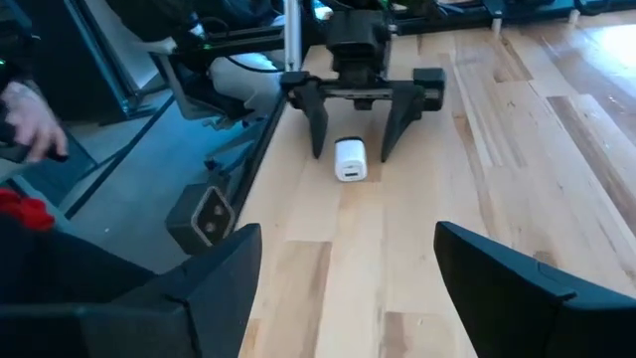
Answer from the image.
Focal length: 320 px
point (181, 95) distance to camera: 1354 millimeters
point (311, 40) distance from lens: 576 millimeters
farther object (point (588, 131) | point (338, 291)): point (588, 131)
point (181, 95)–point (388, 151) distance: 1269 millimeters
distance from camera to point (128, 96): 2494 millimeters
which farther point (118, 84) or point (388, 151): point (118, 84)
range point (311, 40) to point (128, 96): 2471 millimeters
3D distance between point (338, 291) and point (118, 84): 2775 millimeters
